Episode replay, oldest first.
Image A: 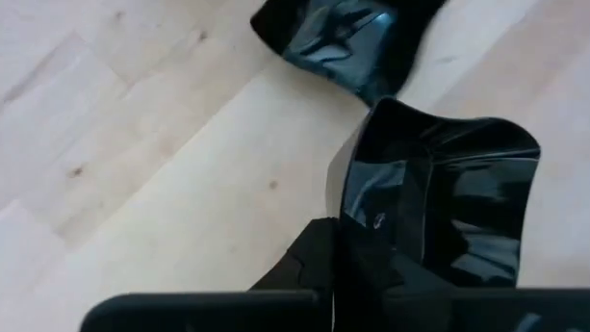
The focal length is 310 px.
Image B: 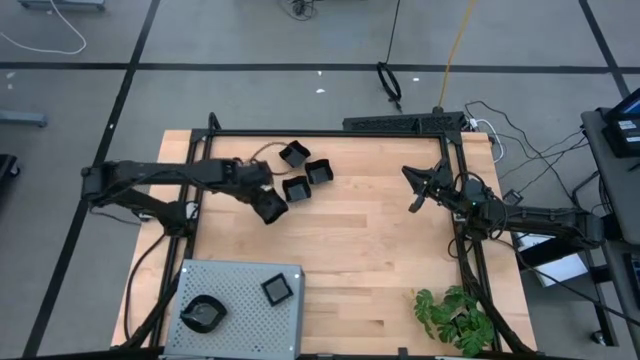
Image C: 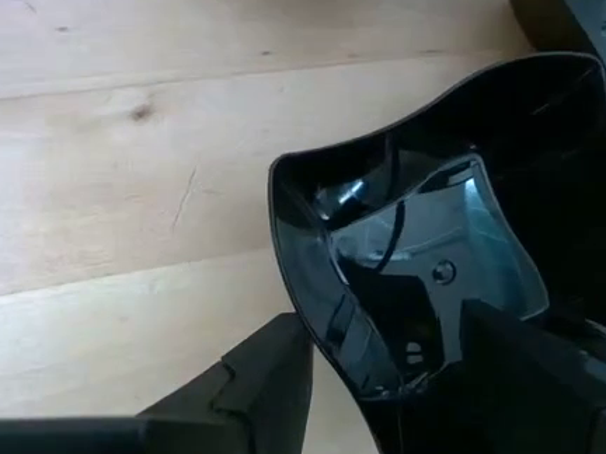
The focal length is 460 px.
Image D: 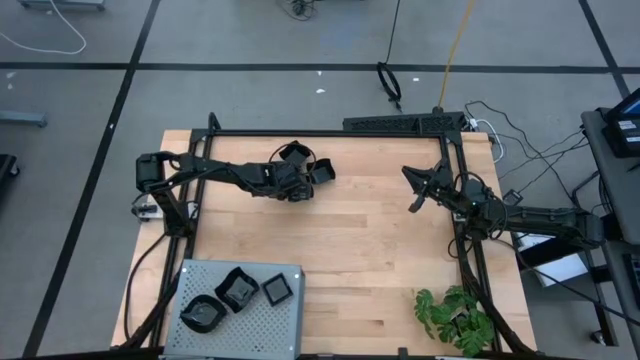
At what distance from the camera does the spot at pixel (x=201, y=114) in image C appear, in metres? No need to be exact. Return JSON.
{"value_m": 0.13}

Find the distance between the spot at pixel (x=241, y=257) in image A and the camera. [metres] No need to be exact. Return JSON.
{"value_m": 0.20}

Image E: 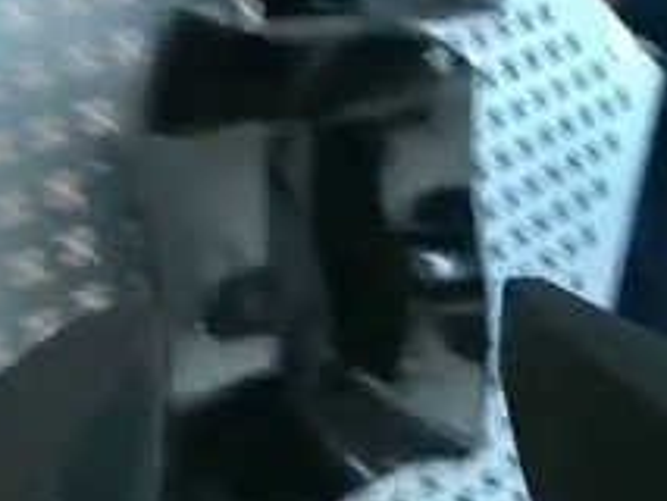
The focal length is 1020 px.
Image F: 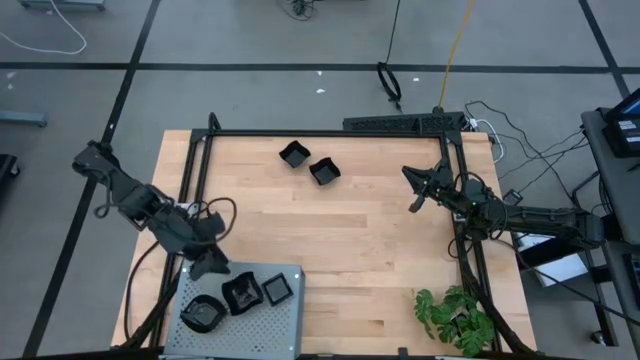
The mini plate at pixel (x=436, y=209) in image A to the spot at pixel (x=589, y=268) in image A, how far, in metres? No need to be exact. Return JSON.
{"value_m": 0.17}

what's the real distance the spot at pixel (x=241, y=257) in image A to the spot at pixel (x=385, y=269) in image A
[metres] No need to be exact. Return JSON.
{"value_m": 0.15}

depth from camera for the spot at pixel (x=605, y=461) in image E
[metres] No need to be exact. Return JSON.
{"value_m": 0.09}

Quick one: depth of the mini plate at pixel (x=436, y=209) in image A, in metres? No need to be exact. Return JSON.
{"value_m": 0.15}

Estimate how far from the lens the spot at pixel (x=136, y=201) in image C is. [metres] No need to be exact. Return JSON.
{"value_m": 0.12}

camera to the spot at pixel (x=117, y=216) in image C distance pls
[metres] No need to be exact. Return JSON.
{"value_m": 0.12}

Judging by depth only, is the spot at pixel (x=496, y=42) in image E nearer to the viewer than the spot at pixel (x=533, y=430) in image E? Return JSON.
{"value": false}

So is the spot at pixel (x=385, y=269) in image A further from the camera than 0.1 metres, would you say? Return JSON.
{"value": false}

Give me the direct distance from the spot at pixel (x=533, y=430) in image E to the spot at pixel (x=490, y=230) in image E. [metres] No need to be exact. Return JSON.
{"value_m": 0.19}

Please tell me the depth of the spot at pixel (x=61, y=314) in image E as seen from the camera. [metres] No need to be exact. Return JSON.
{"value_m": 0.19}

